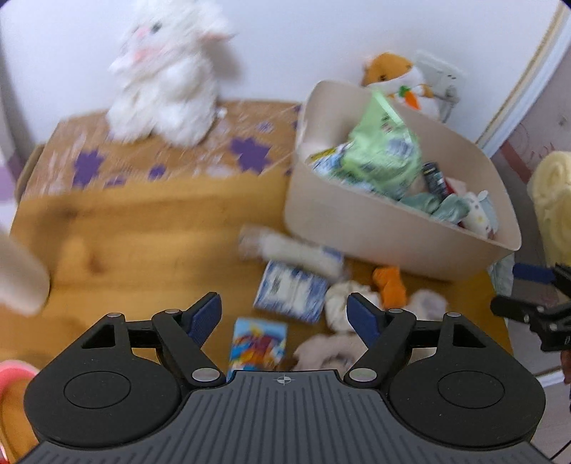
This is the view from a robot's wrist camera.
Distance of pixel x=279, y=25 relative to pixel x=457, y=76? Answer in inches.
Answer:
15.9in
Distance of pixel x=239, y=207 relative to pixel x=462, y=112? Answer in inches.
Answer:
23.9in
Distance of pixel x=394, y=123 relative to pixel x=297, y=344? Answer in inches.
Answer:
9.3in
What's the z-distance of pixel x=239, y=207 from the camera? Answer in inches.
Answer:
12.9in
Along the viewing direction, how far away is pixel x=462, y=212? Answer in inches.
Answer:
8.9in
